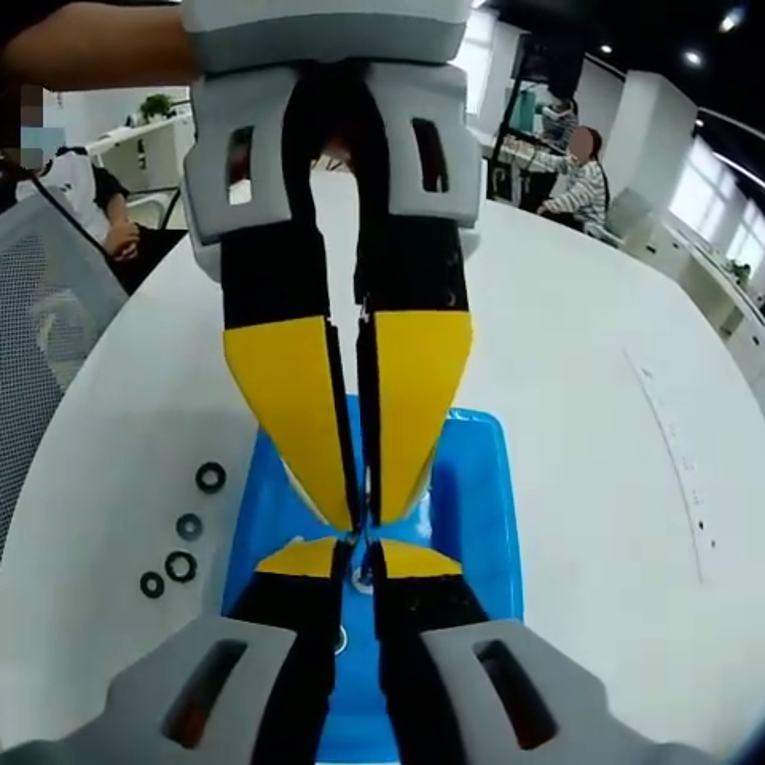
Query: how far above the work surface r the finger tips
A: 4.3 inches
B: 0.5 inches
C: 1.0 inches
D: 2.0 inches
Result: D
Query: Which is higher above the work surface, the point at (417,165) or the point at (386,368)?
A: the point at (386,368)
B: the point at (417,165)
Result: B
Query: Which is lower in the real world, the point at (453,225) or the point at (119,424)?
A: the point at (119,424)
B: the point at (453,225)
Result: A
